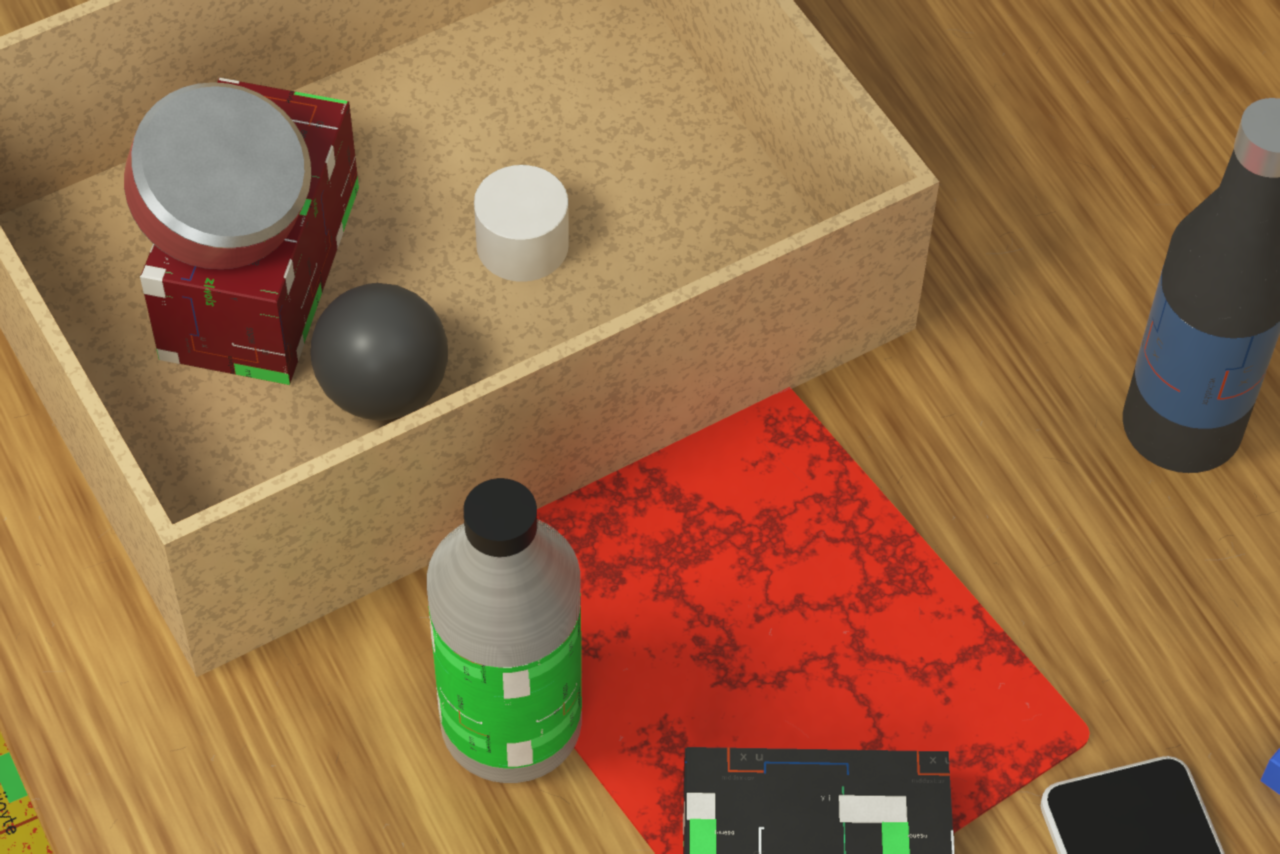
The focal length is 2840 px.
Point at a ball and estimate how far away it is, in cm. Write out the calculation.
Pixel: (379, 351)
Edges: (311, 352), (447, 352)
Size in the image = 447 - 311 = 136 px
Physical size ≈ 6.5 cm
Depth = focal length * physical size / size in the image = 2840 * 6.5 / 136 = 135.7 cm
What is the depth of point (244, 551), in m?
1.260
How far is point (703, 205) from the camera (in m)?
1.474
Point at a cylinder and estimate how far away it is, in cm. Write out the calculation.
Pixel: (521, 223)
Edges: (519, 165), (523, 281)
Size in the image = sqrt((523 - 519)^2 + (281 - 165)^2) = 116 px
Physical size ≈ 5.9 cm
Depth = focal length * physical size / size in the image = 2840 * 5.9 / 116 = 144.4 cm
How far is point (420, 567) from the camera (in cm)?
135.5
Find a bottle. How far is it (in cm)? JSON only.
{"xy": [1213, 312], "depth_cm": 128.3}
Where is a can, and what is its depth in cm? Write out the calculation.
Pixel: (216, 175)
Edges: (182, 261), (251, 90)
Size in the image = sqrt((251 - 182)^2 + (261 - 90)^2) = 184 px
Physical size ≈ 8.9 cm
Depth = focal length * physical size / size in the image = 2840 * 8.9 / 184 = 137.4 cm
